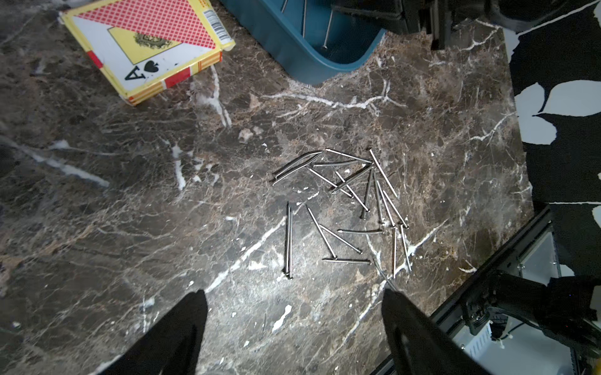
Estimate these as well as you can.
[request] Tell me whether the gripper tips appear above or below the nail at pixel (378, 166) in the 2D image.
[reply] below
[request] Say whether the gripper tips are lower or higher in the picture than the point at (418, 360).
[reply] higher
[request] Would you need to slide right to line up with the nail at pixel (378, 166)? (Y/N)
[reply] Y
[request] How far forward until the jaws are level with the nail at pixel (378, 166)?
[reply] 21.2 cm
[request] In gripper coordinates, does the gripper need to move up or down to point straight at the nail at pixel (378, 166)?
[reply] down
